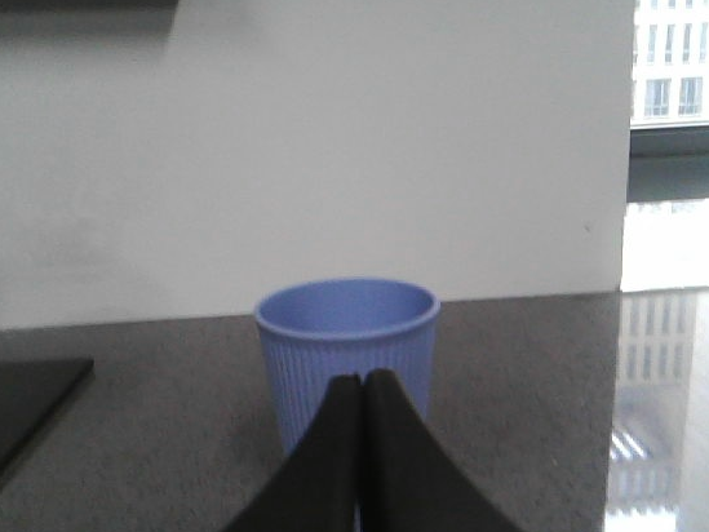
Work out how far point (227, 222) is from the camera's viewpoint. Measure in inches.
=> It's about 22.7 in away.
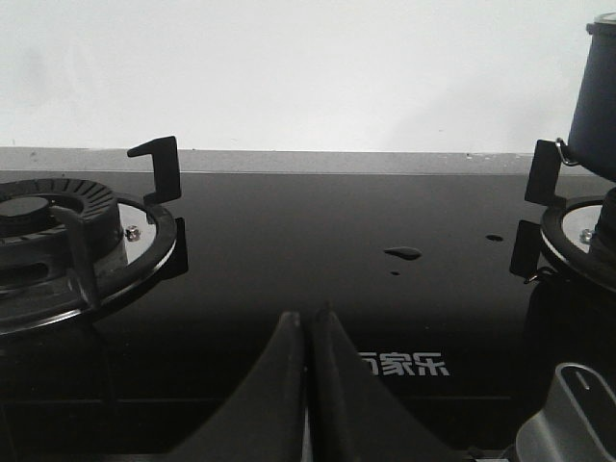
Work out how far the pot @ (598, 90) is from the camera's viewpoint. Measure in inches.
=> It's about 11.4 in away.
